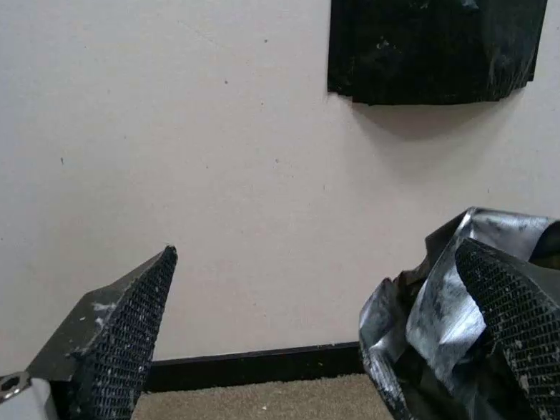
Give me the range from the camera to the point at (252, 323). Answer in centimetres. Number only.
64.3
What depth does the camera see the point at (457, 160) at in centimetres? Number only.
57.3
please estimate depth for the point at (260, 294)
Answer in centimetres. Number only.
62.8
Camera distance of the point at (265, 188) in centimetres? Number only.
57.6
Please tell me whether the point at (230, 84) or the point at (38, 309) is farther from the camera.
point at (38, 309)
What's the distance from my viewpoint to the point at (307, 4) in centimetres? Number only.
50.2
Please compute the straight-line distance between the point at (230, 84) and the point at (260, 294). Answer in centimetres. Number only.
27.8
